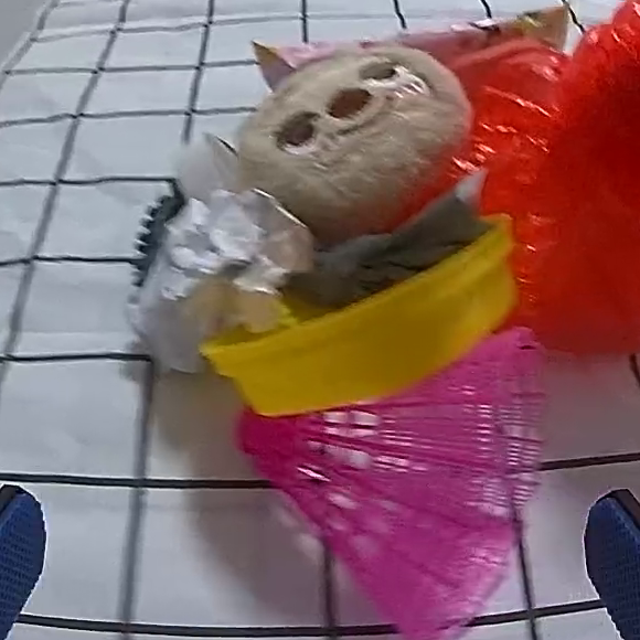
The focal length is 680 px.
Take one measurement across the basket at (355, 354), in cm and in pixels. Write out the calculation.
True span ~ 6.4 cm
Edges: (242, 394), (512, 277)
Span in the image = sqrt((512 - 242)**2 + (394 - 277)**2) = 294 px
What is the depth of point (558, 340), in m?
0.17
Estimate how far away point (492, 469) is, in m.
0.17
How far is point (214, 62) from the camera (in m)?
0.28
